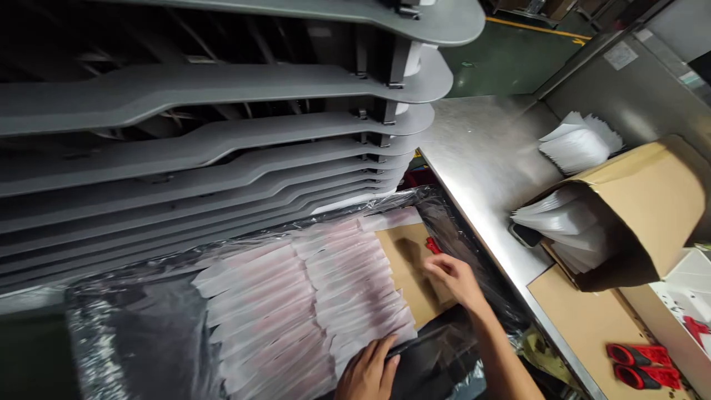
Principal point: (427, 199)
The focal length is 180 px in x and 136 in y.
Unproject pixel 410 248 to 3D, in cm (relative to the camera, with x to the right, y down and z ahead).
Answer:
(-5.8, 21.7, 60.1)

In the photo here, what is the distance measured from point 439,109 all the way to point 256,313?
2.553ft

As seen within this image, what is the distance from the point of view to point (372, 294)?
0.485 m

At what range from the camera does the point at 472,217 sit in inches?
14.72

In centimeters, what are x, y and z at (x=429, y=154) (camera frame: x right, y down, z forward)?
(0.4, -12.9, 40.0)

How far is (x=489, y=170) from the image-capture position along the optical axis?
0.426 m

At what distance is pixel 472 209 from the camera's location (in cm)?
38.0

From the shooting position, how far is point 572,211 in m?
0.326

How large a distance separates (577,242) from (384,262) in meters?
0.474

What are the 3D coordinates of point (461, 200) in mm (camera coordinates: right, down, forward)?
(71, 5, 380)

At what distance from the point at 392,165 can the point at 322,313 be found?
0.514 metres

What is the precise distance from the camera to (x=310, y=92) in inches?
4.79

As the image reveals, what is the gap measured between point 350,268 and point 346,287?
0.192 ft

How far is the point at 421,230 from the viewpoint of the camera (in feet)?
2.051

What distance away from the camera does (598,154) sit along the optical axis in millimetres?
452

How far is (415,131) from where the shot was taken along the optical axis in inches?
7.16

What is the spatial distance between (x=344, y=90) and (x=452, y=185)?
0.293 m
